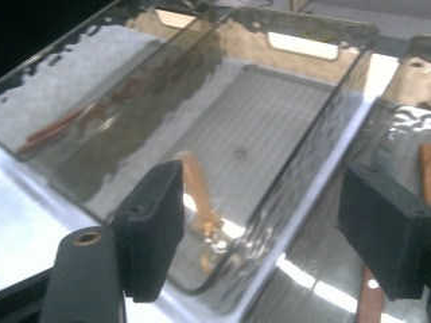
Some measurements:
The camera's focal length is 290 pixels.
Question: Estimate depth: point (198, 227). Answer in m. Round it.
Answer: About 0.26 meters from the camera.

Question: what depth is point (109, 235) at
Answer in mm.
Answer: 67 millimeters or so.

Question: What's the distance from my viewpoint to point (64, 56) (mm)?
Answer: Roughly 381 millimeters.

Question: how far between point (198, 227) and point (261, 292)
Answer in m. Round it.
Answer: About 0.12 meters.

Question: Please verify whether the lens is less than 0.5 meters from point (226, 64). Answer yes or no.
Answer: yes

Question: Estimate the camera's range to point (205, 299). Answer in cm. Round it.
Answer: Roughly 16 centimeters from the viewpoint.

